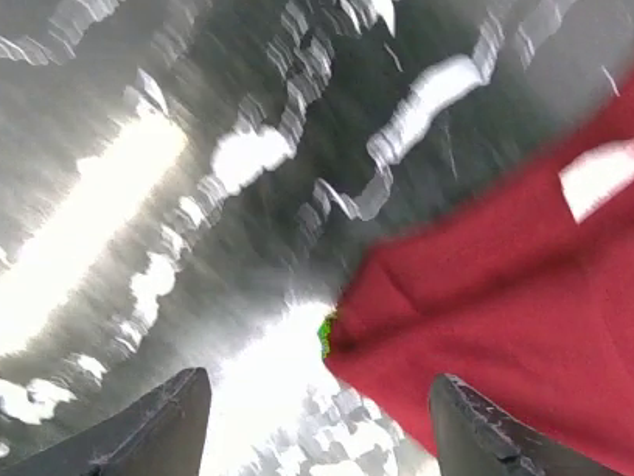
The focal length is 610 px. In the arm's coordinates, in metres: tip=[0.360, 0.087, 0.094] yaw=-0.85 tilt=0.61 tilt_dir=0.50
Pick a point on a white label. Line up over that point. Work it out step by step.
White label: pixel (606, 168)
Spot straight below the gripper: (288, 304)
Gap right in the image ~ 0.121 m
Gap up in the image ~ 0.052 m
Image right, in the arm's axes = (cos(yaw), sin(yaw)) = (cos(-0.85), sin(-0.85)) = (0.660, -0.751)
Image up, in the arm's axes = (-sin(yaw), cos(yaw)) = (0.751, 0.660)
Move = gap right * image right + gap up * image up = 0.121 * (0.660, -0.751) + 0.052 * (0.751, 0.660) = (0.119, -0.057) m
Target = tip + move = (0.360, 0.087) + (0.119, -0.057) = (0.479, 0.030) m
Distance to move = sqrt(0.119**2 + (-0.057)**2) = 0.132 m
Lined up already (within 0.02 m)? 0.132 >= 0.02, so no
